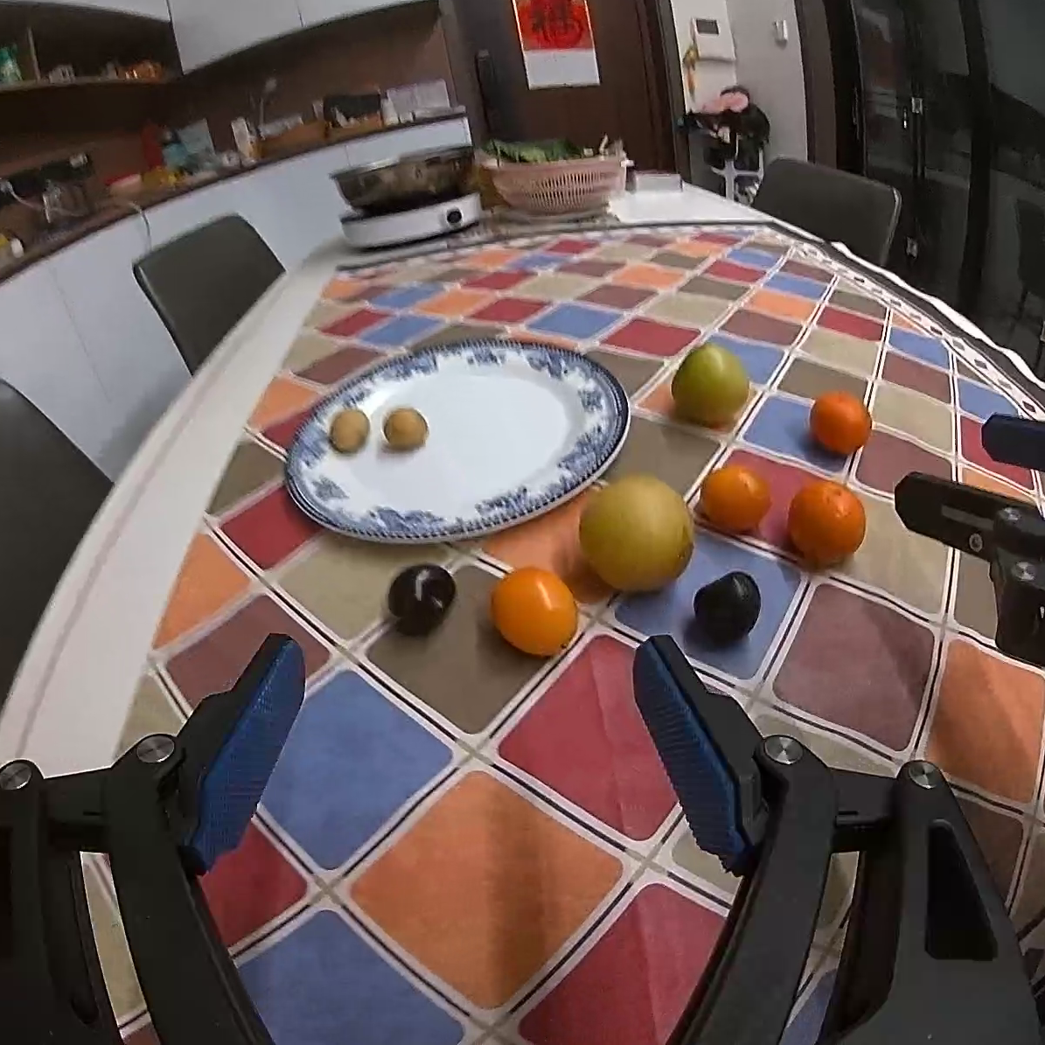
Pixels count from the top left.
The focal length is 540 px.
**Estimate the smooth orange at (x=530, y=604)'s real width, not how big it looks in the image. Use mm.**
The estimated width of the smooth orange at (x=530, y=604) is 35 millimetres.

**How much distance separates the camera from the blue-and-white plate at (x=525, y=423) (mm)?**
In this image, the depth of the blue-and-white plate at (x=525, y=423) is roughly 336 millimetres.

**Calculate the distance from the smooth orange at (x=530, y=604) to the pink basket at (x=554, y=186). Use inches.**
The real-world distance between the smooth orange at (x=530, y=604) and the pink basket at (x=554, y=186) is approximately 29.9 inches.

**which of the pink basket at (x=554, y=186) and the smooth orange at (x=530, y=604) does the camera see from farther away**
Of the pink basket at (x=554, y=186) and the smooth orange at (x=530, y=604), the more remote from the camera is the pink basket.

